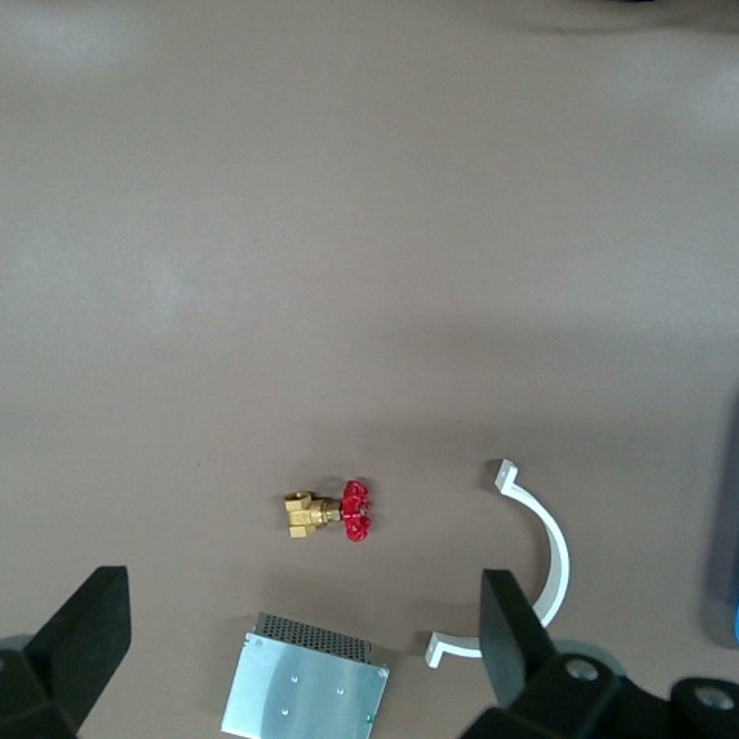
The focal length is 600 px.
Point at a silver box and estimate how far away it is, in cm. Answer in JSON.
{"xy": [308, 681], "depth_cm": 52.2}
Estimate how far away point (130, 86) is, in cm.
50.3
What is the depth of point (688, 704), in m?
0.094
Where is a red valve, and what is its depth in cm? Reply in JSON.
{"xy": [356, 504], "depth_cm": 50.1}
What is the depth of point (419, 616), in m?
0.555
